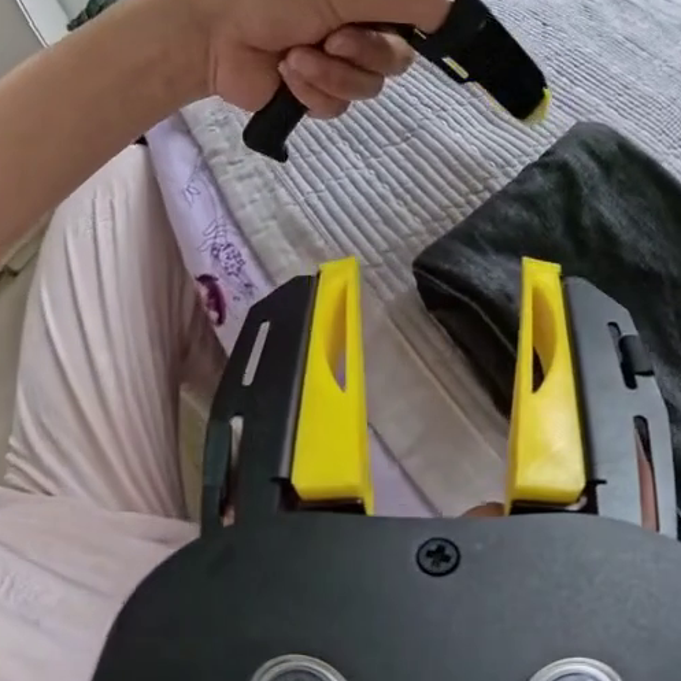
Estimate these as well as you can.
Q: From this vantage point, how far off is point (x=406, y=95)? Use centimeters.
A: Maybe 27.8 centimeters.
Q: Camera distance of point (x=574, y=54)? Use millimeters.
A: Its depth is about 263 millimeters.
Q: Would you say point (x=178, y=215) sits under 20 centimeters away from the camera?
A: no
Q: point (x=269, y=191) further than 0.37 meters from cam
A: no
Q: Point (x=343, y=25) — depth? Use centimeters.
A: The camera is 13.5 centimeters from point (x=343, y=25).
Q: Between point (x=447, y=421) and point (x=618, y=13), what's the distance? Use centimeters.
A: That's roughly 53.9 centimeters.
